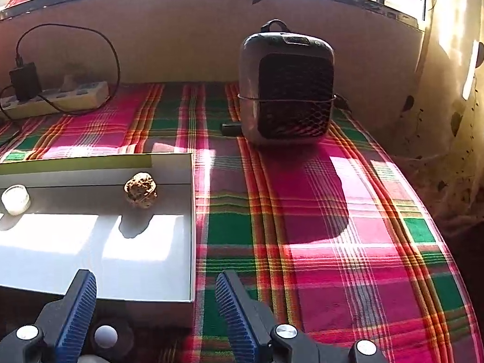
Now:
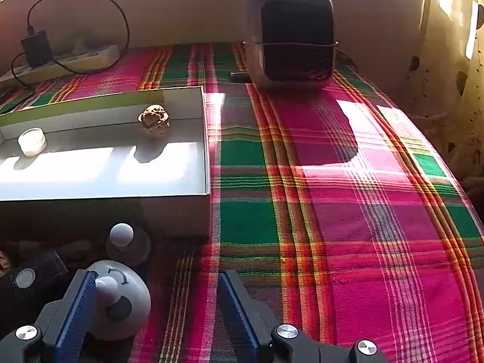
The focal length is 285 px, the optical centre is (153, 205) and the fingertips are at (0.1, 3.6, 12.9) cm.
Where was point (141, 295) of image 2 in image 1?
out of view
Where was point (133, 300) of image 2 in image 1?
out of view
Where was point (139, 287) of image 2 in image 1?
out of view
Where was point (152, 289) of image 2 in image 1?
out of view
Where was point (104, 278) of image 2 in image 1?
out of view
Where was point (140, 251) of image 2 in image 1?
[124, 346]
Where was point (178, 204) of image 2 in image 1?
[161, 306]
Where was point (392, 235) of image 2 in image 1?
[373, 319]
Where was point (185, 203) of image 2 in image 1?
[168, 306]
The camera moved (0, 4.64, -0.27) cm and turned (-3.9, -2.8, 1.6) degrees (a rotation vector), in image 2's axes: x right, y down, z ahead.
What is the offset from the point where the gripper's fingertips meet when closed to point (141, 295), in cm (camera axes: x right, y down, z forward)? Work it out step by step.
Match in image 1: out of view, so can't triangulate
Depth: about 13.4 cm
Right of the camera: about -0.6 cm
Down from the camera: about 4.4 cm
From the fingertips = (right, down, depth) - fingertips = (-0.6, 4.4, 13.4) - (0.1, 3.6, 12.9) = (-0.7, 0.8, 0.5) cm
Would closing now pinch that exact spot? yes
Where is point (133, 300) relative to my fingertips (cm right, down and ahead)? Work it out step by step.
Match in image 1: out of view, so can't triangulate
Depth: about 13.2 cm
Right of the camera: about -0.9 cm
Down from the camera: about 4.6 cm
From the fingertips = (right, down, depth) - fingertips = (-0.9, 4.6, 13.2) - (0.1, 3.6, 12.9) = (-1.0, 1.0, 0.3) cm
Would closing now pinch that exact spot? yes
